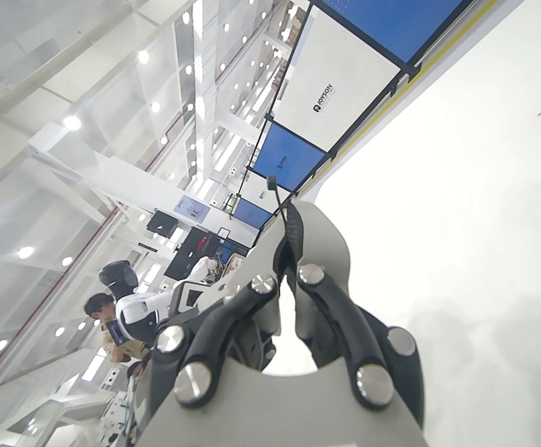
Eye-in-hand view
Checking: how far is the spot at pixel (471, 114) from my camera right now?
0.26 metres
Checking: how far is the spot at pixel (355, 88) from my camera right now?
2.30 metres
Checking: how far is the spot at pixel (442, 167) from my camera right now?
0.27 metres
